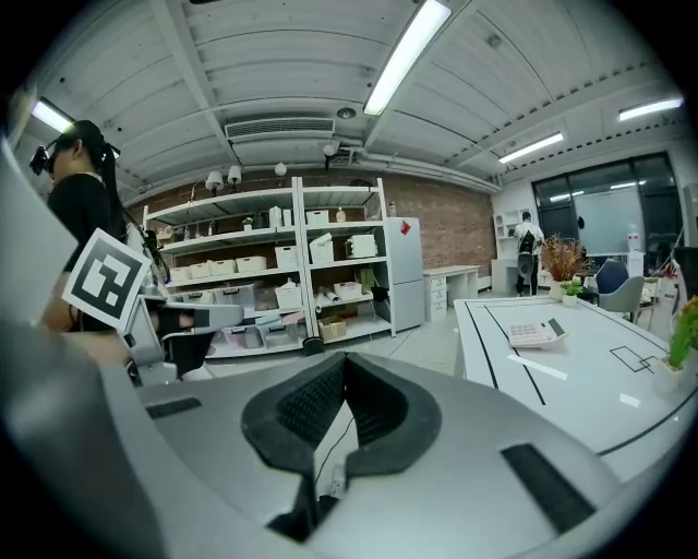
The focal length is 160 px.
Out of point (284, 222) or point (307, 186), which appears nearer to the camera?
point (284, 222)

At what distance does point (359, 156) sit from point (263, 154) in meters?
1.344

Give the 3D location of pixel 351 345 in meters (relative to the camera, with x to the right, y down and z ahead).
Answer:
(0.044, 0.882, 1.867)

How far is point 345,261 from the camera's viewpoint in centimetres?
177.0

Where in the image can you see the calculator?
(538, 334)

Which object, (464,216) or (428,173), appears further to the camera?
(464,216)

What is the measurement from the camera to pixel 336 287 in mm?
1887

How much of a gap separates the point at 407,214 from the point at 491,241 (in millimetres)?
2645

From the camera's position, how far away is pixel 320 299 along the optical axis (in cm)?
179.5

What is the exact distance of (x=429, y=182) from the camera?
2.742m

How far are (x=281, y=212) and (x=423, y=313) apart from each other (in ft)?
7.209

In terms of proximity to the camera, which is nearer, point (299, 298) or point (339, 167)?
point (299, 298)

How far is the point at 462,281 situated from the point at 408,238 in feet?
4.382

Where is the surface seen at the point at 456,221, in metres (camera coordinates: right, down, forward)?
(2.225, -1.048, 2.927)

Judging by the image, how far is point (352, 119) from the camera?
1670 millimetres

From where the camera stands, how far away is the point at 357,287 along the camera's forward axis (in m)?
1.761

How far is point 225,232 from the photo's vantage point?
1914 millimetres

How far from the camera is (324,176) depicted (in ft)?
7.435
